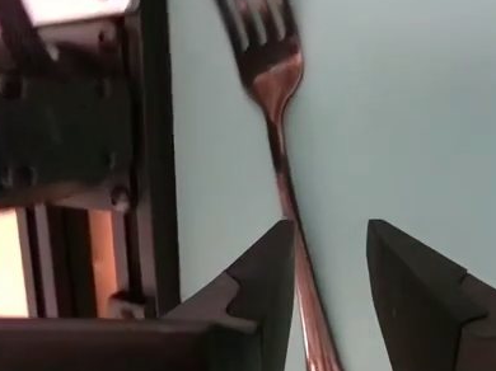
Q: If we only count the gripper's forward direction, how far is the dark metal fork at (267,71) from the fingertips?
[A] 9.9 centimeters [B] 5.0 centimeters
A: B
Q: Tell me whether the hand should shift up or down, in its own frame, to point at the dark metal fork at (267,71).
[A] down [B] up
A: B
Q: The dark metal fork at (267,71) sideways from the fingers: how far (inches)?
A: left 0.7 inches
